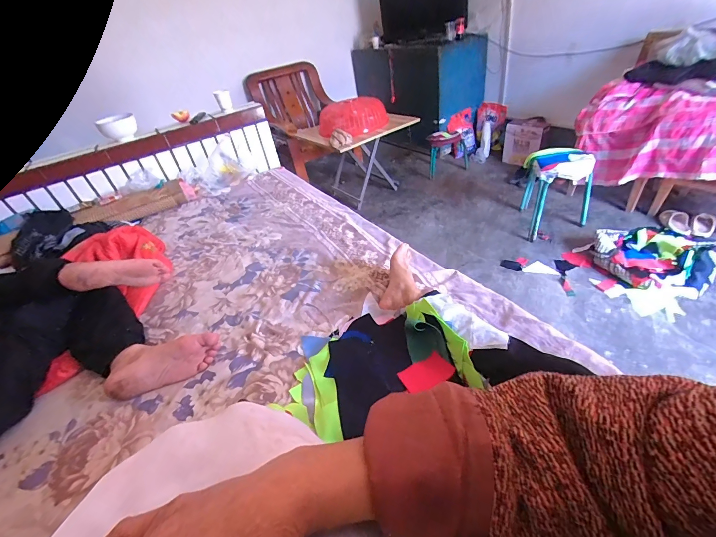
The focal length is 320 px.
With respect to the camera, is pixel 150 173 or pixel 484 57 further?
pixel 484 57

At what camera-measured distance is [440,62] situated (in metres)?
2.454

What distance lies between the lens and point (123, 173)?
1364 mm

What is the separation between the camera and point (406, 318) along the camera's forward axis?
711mm

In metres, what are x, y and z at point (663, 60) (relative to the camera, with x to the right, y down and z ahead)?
(1.478, -1.007, 1.557)

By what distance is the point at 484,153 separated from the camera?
8.412ft

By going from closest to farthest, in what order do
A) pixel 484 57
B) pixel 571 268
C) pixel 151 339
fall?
pixel 151 339
pixel 571 268
pixel 484 57

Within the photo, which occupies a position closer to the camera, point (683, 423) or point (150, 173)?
point (683, 423)

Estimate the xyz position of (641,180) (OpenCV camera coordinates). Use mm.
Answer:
(1511, -466, 1712)

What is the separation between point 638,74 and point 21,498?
264.4cm

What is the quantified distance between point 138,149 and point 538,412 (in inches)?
65.96

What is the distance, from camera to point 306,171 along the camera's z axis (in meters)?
2.692

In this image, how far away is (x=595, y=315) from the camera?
1.354 m

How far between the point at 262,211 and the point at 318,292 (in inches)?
22.98

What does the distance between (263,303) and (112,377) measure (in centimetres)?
34.8

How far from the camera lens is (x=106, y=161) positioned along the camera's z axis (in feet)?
4.363

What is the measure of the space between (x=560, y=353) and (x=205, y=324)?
0.826m

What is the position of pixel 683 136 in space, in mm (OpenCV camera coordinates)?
(1492, -601, 1473)

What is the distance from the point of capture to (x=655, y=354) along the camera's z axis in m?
1.175

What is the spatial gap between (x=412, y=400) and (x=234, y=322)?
67.3 centimetres

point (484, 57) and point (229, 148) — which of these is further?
point (484, 57)

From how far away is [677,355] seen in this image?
1156 mm

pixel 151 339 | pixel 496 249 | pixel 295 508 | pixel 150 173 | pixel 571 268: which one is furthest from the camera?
pixel 496 249
